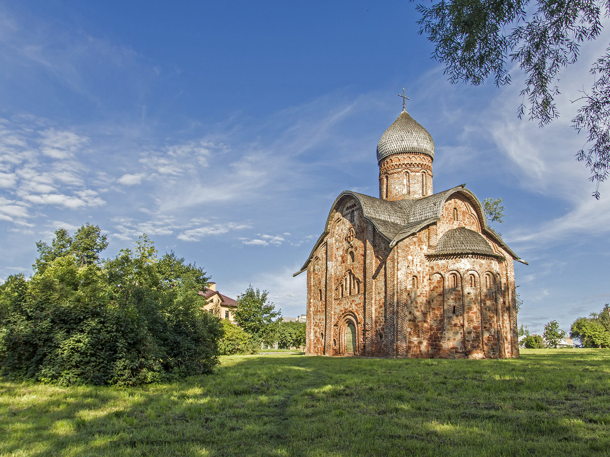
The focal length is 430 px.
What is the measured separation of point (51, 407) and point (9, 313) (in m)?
4.63

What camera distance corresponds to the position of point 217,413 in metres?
7.92

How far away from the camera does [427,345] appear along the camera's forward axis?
22.9 metres

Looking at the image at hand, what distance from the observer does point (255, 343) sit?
3362cm

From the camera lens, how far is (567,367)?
15.5m

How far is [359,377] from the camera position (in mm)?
12780

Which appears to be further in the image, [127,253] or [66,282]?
[127,253]

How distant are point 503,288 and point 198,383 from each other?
20.2 metres

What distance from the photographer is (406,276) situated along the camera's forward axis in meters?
23.5

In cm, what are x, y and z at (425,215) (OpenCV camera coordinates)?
(728, -77, 2596)

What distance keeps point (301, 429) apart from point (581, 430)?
4.05 m

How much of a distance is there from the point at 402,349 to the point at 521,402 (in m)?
14.5

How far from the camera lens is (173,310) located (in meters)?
13.9

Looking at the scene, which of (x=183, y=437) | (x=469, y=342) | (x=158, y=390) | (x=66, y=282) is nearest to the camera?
(x=183, y=437)

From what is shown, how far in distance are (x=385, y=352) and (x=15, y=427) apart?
1891 cm

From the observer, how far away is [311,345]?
29650 millimetres

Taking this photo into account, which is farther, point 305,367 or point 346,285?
point 346,285

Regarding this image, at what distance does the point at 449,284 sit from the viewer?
23478 millimetres

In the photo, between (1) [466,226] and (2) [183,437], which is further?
(1) [466,226]

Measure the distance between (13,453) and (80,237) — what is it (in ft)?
123

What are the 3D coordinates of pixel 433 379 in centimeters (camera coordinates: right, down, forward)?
(359, 423, 1200)

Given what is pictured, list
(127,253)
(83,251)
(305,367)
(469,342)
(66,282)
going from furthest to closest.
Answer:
(83,251), (127,253), (469,342), (305,367), (66,282)

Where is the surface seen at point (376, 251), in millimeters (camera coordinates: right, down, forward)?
(4182, 1357, 25089)
